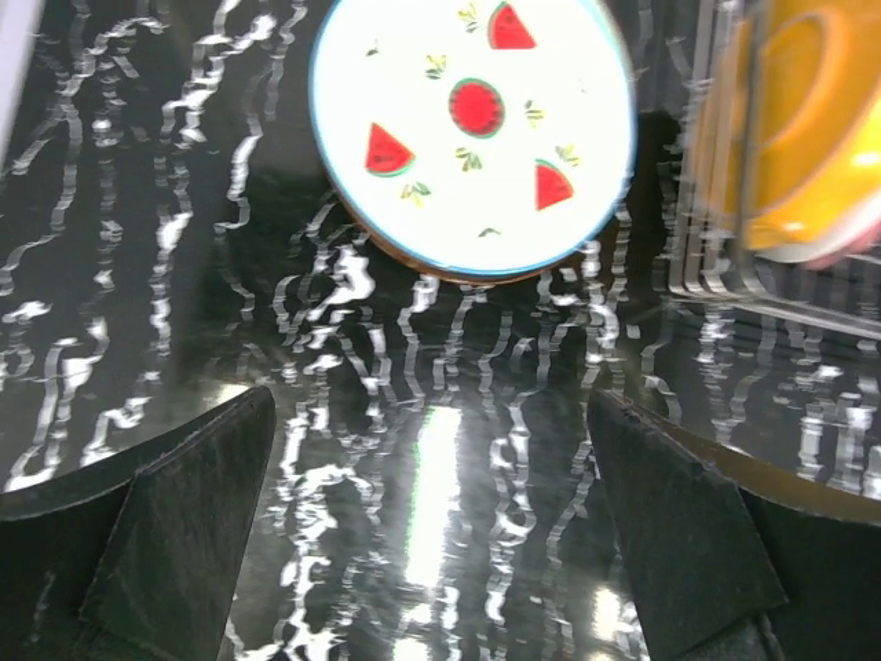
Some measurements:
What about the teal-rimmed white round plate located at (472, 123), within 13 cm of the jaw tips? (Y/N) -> N
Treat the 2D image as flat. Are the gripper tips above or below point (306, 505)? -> above
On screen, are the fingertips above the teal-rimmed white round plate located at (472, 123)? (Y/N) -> N
